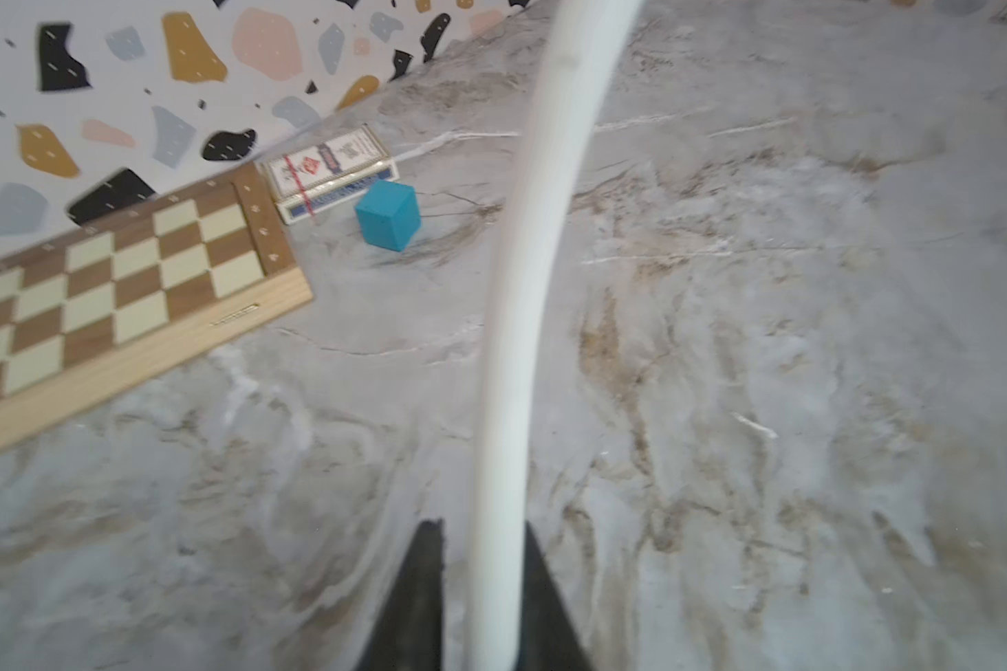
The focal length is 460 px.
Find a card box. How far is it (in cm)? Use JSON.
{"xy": [329, 174], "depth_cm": 33.1}
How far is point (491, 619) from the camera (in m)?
0.060
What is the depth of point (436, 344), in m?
0.250
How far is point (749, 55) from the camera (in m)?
0.423
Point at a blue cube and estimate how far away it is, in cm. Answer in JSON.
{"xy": [388, 215], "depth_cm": 28.2}
